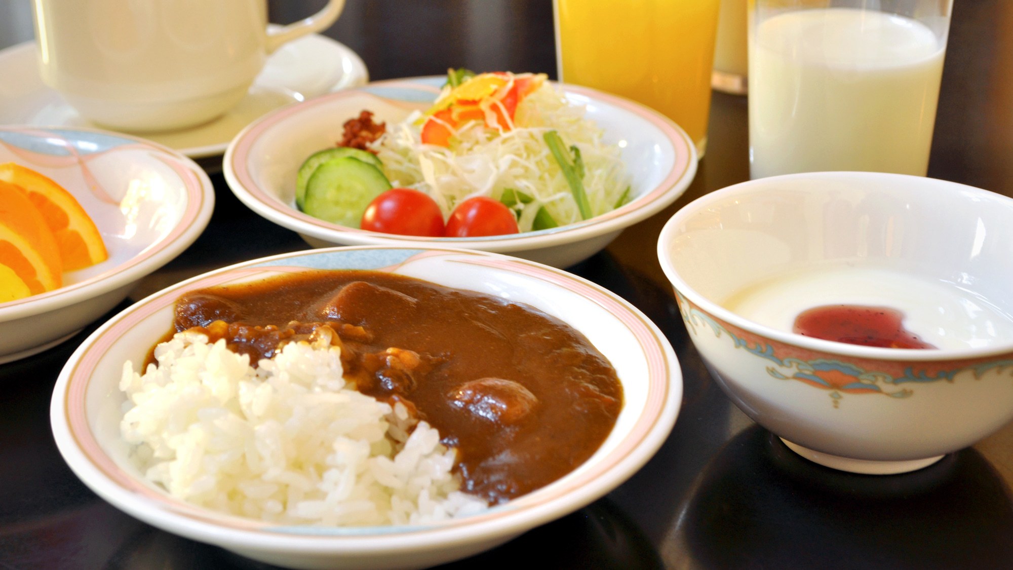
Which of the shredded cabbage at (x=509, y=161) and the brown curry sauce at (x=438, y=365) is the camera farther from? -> I'd go with the shredded cabbage.
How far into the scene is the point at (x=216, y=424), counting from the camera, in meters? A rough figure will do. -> Estimated at 0.35 meters.
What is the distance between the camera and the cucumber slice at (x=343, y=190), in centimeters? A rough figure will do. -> It's about 50 centimeters away.
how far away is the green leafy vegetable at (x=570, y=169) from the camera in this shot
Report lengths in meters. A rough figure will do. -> Roughly 0.51 meters from the viewpoint.
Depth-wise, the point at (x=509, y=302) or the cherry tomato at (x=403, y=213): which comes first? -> The point at (x=509, y=302), I think.
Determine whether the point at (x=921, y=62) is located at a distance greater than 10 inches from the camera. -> Yes.
